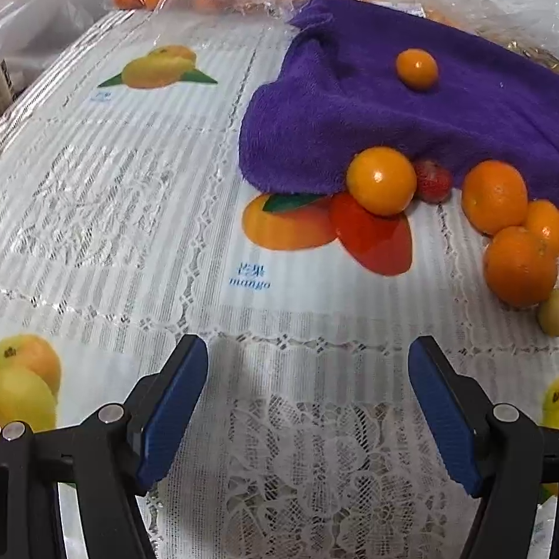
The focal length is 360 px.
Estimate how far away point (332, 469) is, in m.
0.11
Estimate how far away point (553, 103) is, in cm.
31.9
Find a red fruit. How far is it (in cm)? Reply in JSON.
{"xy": [432, 181], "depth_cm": 18.0}
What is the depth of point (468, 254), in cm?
17.7
